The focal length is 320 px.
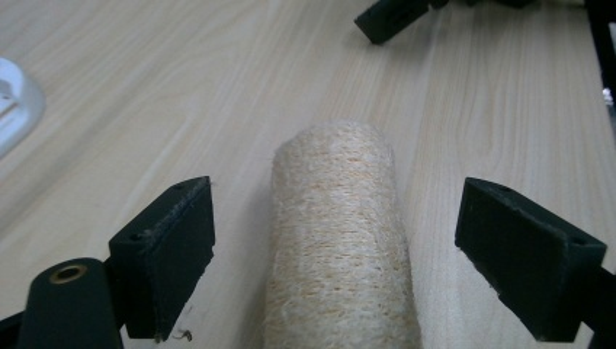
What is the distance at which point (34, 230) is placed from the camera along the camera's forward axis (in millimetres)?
138

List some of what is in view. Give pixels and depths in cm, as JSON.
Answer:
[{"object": "loofah-like roll", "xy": [337, 240], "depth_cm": 9.0}, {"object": "white holder", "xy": [16, 102], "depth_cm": 16.4}]

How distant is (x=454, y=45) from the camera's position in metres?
0.218

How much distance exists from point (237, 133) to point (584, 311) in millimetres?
152

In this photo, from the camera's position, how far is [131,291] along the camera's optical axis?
0.065 m

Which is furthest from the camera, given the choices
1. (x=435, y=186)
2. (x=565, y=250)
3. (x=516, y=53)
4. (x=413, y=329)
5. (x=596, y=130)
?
(x=516, y=53)

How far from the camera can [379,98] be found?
189mm

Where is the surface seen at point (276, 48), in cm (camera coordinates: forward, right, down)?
(21.1, -2.1, -8.4)

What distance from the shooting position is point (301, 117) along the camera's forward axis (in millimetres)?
179

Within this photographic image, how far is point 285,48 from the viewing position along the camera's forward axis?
0.692 feet

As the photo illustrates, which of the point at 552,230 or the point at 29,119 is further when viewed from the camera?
the point at 29,119

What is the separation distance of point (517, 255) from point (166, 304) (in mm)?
81

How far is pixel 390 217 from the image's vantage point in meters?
0.100

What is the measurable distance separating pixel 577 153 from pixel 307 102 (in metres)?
0.152

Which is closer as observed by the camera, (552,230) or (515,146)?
(552,230)

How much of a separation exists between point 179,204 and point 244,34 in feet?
0.573

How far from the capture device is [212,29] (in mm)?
219

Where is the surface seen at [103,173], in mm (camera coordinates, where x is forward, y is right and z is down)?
(154, -101, 0)
